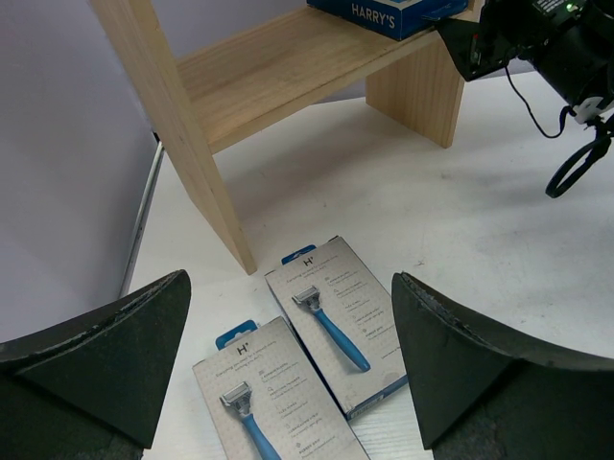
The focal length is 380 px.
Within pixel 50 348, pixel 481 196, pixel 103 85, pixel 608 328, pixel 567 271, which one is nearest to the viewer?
pixel 50 348

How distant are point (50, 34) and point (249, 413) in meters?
0.53

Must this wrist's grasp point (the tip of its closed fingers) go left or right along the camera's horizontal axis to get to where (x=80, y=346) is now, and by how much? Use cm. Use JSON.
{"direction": "left", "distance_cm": 4.1}

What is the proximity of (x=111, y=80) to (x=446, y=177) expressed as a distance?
1.890ft

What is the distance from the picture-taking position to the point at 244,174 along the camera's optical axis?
0.65 meters

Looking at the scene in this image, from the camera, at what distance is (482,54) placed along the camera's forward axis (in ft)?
1.24

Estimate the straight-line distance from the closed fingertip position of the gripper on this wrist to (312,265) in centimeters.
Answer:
31.8

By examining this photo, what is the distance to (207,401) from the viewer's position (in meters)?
0.38

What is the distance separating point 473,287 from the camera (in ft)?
1.50

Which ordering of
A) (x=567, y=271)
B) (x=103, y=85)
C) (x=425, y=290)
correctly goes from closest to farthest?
1. (x=425, y=290)
2. (x=567, y=271)
3. (x=103, y=85)

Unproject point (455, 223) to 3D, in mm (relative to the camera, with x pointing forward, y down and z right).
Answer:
(521, -15, 208)

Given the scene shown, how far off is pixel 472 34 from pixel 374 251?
27.3cm

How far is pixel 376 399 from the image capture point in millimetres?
373

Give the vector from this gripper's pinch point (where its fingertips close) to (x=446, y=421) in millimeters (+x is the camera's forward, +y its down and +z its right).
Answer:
(-57, 29, 40)

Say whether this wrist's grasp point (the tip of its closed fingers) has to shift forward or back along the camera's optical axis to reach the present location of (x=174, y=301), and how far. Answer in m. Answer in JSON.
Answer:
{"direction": "back", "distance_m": 0.020}

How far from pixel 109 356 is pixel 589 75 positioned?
0.36 m

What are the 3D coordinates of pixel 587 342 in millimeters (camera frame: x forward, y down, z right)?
(398, 116, 302)

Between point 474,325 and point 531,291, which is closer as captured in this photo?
point 474,325

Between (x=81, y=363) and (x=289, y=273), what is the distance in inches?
15.32

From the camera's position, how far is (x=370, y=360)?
383 millimetres

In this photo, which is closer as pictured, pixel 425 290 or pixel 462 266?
pixel 425 290

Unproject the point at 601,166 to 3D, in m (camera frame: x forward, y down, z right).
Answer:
(0.552, -0.101, 0.438)

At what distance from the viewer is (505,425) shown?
66mm

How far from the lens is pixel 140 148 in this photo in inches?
27.86

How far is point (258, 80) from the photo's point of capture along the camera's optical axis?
0.41 meters

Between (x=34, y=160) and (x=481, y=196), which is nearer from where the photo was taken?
(x=34, y=160)

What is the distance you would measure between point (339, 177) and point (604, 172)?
0.39m
